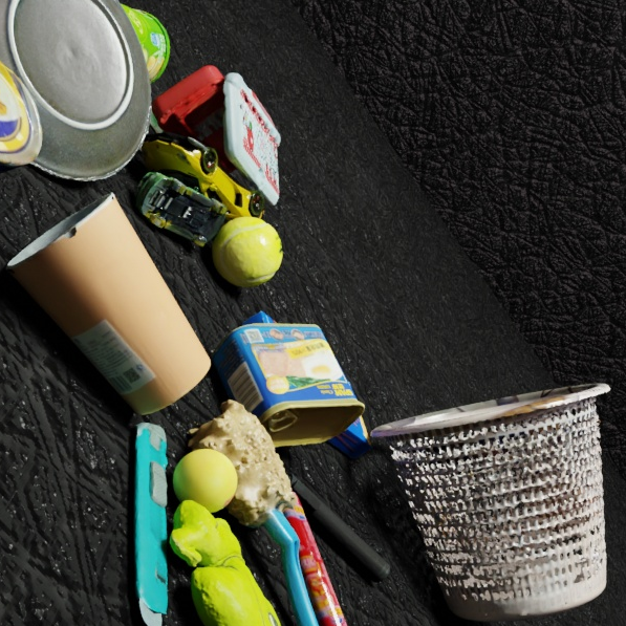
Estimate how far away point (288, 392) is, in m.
0.736
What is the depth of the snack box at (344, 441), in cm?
89.2
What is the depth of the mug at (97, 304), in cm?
59.4
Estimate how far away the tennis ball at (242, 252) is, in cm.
88.9
